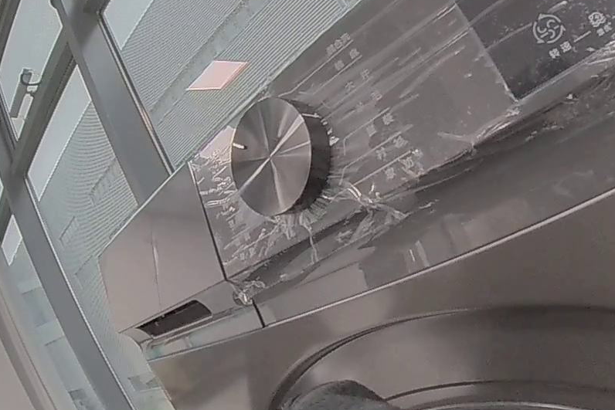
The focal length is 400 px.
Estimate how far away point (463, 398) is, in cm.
19.6
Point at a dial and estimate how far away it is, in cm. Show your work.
Position in the image: (276, 154)
Edges: (282, 96), (282, 215)
Apparent span = 215 - 96 = 119 px
Real span ≈ 6.0 cm
Distance = focal length * real span / apparent span = 400 * 6.0 / 119 = 20.2 cm
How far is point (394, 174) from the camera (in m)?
0.169
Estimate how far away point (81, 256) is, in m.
2.193
